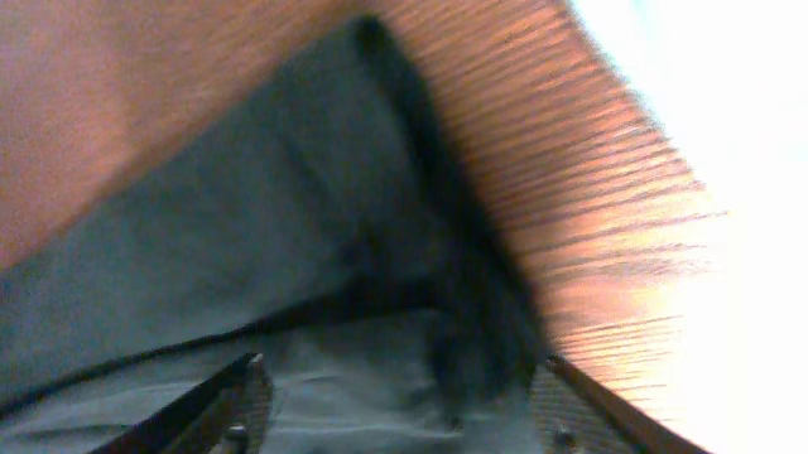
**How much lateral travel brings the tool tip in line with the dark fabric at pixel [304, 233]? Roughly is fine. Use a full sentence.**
Taken left-right from the claw, the dark fabric at pixel [304, 233] is located 3 cm left.

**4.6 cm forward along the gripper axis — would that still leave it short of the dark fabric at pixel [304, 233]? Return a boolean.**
false

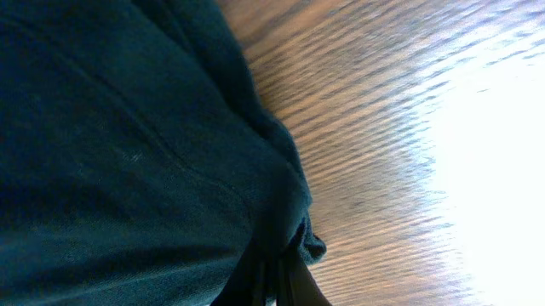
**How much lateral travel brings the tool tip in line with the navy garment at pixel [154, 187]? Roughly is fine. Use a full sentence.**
Taken left-right from the claw, the navy garment at pixel [154, 187] is located 4 cm left.

